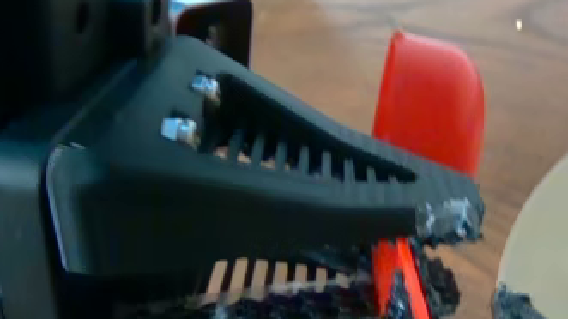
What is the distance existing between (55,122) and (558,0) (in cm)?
48.4

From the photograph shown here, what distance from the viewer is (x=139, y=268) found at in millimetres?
89

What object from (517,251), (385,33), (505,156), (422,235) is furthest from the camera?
(385,33)

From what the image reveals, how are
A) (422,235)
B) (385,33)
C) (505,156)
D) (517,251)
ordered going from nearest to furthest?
(422,235) < (517,251) < (505,156) < (385,33)

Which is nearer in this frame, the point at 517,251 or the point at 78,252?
the point at 78,252

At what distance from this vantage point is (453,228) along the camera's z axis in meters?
0.107

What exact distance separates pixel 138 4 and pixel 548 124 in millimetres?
354

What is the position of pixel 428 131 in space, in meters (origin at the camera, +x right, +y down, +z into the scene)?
(0.038, -0.007, 0.141)

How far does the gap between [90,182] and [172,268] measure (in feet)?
0.066

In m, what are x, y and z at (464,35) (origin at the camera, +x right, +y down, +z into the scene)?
(0.175, -0.121, 0.523)

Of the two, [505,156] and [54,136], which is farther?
[505,156]

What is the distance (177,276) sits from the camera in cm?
11.7

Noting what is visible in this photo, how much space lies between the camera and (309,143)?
0.390ft

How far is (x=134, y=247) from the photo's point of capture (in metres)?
0.087

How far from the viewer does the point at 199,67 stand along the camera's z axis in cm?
11.4

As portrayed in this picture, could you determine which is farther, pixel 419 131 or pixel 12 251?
pixel 419 131

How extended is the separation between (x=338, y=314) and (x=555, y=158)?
304 mm

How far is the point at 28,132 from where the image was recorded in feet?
0.273

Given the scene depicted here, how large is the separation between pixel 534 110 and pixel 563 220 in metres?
0.191

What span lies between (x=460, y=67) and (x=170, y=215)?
3.49 inches

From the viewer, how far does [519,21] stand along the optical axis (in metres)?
0.479

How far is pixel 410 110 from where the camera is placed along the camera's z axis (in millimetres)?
141

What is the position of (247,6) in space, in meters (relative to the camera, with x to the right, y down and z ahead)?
(-0.009, -0.042, 0.156)
